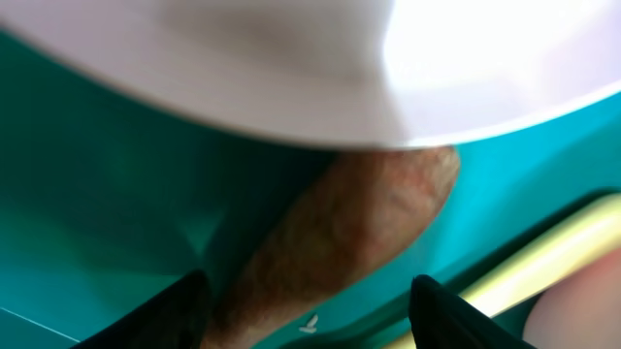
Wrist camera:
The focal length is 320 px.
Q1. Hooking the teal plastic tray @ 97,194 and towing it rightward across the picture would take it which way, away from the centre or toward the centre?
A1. Toward the centre

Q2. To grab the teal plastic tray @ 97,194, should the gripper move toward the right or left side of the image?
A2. Left

